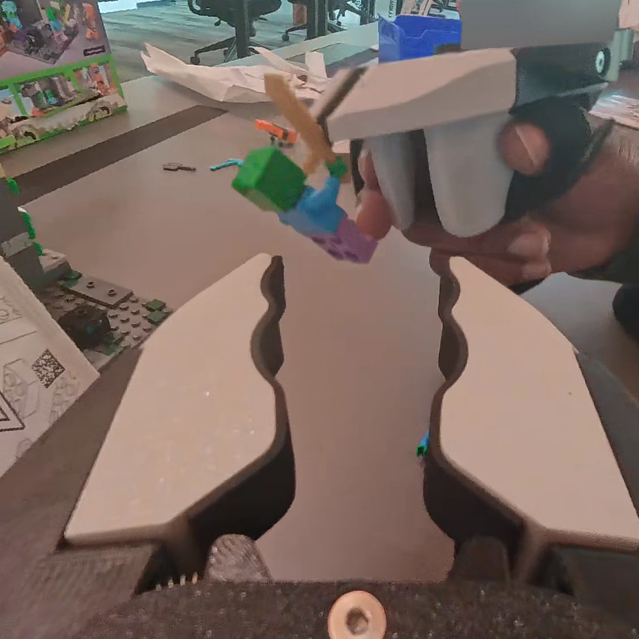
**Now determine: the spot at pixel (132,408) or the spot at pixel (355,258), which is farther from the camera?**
spot at pixel (355,258)

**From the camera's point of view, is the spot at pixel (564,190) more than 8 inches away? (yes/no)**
no

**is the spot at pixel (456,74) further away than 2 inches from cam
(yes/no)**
yes

